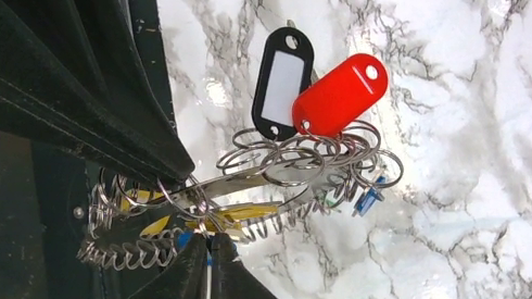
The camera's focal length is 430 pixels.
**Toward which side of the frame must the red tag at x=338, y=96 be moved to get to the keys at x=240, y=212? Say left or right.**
Left.

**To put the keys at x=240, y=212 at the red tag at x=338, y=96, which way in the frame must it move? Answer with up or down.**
Up.

